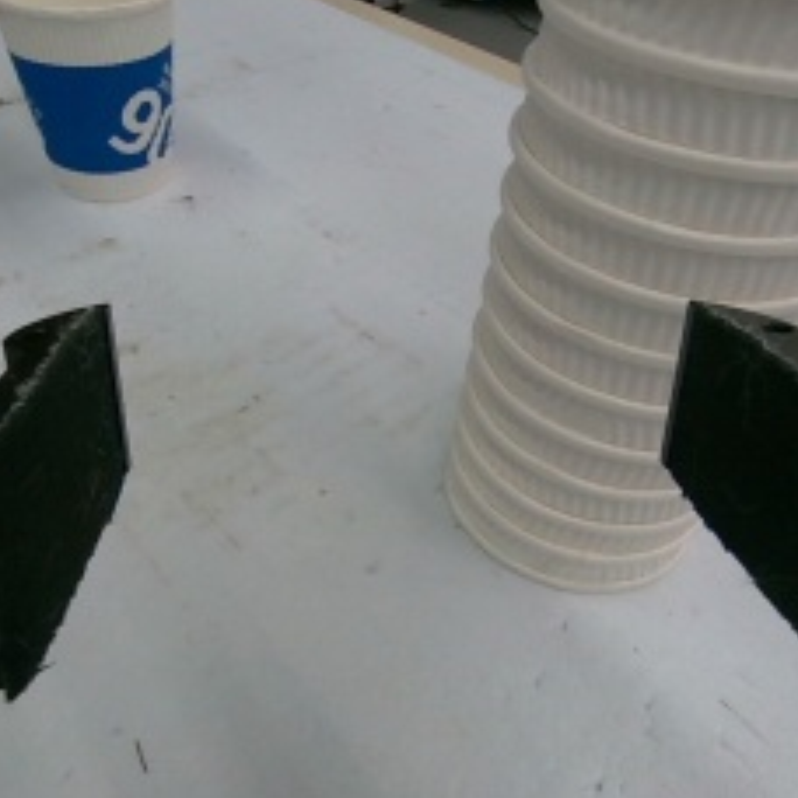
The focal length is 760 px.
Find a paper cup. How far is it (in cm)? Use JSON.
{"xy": [85, 19], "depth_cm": 30.3}
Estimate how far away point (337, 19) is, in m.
0.58
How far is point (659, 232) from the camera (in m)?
0.14
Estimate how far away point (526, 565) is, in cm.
22.0
